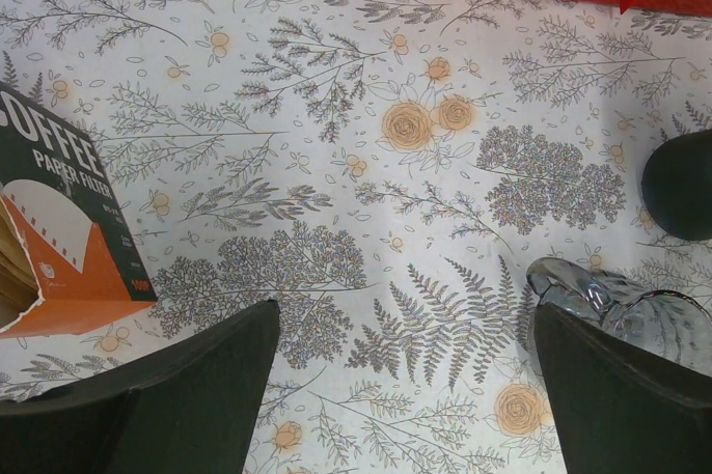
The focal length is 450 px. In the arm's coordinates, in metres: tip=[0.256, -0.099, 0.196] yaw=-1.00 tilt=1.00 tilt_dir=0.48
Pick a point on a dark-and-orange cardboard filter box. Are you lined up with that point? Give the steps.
Dark-and-orange cardboard filter box: at (34, 156)
Going straight down, the gripper lands at: (376, 308)
Error right in the picture ≈ -0.186 m
Error up in the picture ≈ 0.080 m
Picture right, in the arm's axes = (cos(yaw), sin(yaw)) = (cos(-1.00), sin(-1.00)) = (0.540, -0.841)
Picture up, in the arm's axes = (-sin(yaw), cos(yaw)) = (0.841, 0.540)
Move = error right * picture right + error up * picture up = -0.186 * (0.540, -0.841) + 0.080 * (0.841, 0.540) = (-0.033, 0.200) m
New position = tip + move = (0.256, -0.099) + (-0.033, 0.200) = (0.223, 0.101) m
Distance to move = sqrt((-0.033)^2 + 0.200^2) = 0.203 m
Lined up (within 0.02 m)? 0.203 >= 0.02, so no
